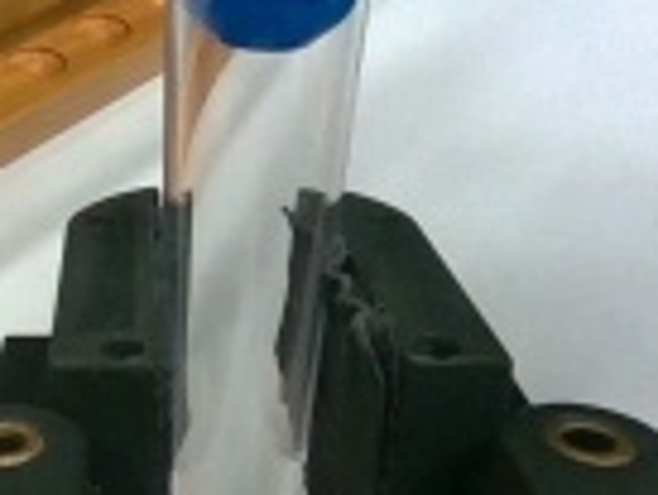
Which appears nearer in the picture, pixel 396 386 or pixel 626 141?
pixel 396 386

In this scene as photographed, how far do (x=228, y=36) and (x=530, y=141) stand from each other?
29.4cm

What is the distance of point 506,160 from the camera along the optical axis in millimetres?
339

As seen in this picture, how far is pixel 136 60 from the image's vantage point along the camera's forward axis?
1.091 feet

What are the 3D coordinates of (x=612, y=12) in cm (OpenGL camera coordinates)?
(10.4, 8.9, -41.9)

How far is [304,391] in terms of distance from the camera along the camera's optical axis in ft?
0.27

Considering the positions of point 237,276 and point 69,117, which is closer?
point 237,276

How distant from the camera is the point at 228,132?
66 millimetres

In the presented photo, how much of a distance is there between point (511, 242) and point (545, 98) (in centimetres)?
7.7

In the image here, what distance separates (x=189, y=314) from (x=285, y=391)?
10 millimetres

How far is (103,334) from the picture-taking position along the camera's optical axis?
7.5 cm

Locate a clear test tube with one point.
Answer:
(237, 463)

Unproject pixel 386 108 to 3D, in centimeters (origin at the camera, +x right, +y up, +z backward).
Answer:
(1.7, 4.6, -35.2)

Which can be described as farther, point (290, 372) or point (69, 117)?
point (69, 117)

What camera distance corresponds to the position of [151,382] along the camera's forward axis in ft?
0.24

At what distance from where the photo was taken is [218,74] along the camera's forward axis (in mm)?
64

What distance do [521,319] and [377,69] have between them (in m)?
0.12

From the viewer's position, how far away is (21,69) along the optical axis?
1.033 ft
